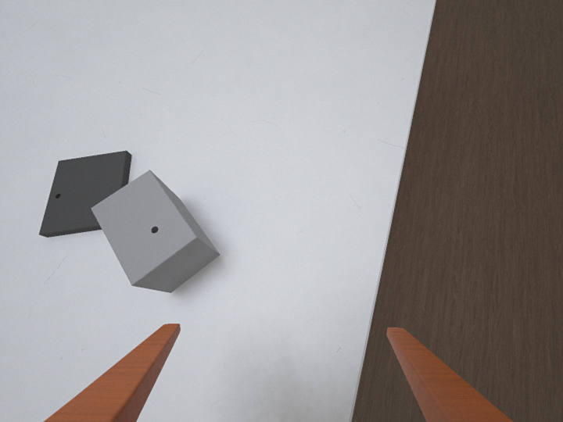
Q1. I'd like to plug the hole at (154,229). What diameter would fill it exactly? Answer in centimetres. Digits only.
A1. 0.5

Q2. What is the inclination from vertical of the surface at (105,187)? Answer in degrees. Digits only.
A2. 90

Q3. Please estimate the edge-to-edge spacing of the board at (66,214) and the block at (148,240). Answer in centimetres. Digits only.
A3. 1.3

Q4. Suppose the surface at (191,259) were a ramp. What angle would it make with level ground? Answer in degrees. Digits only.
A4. 90

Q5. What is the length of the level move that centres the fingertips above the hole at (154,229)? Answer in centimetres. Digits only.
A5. 10.9

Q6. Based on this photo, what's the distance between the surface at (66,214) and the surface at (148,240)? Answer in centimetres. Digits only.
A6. 12.8

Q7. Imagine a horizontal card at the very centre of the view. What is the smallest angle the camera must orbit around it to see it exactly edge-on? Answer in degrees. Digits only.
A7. 67

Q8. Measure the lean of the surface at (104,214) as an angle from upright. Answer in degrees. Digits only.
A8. 90

